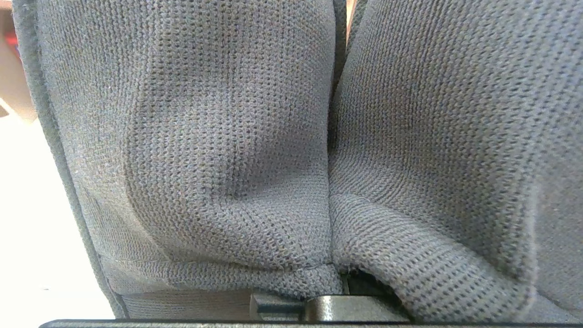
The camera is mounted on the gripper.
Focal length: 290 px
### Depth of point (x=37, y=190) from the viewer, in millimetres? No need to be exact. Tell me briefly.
The estimated depth of point (x=37, y=190) from the camera is 748 mm.

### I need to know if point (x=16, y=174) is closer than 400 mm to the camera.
No

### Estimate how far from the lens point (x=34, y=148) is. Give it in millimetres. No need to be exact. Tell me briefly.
The depth of point (x=34, y=148) is 802 mm.

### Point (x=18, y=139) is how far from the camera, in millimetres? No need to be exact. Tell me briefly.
Looking through the camera, point (x=18, y=139) is about 813 mm away.

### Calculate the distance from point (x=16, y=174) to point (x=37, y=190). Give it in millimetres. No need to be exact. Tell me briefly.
Measured in 3D, the distance from point (x=16, y=174) to point (x=37, y=190) is 84 mm.

